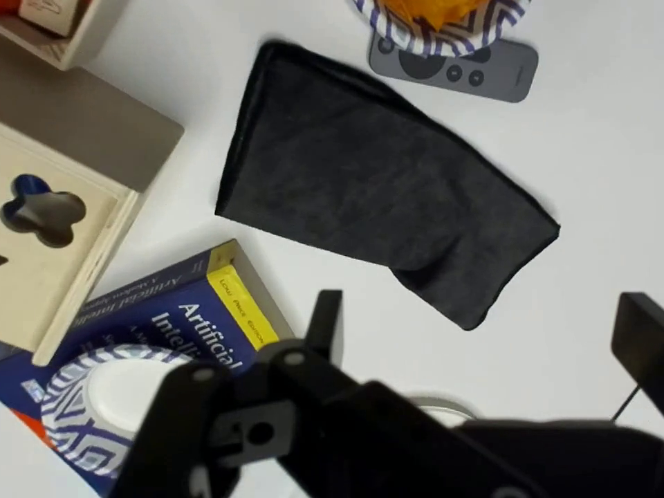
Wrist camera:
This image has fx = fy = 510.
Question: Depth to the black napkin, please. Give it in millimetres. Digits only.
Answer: 436

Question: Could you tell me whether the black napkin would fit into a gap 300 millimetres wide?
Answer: yep

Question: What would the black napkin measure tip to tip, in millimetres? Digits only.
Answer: 307

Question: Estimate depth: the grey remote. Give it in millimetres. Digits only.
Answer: 418

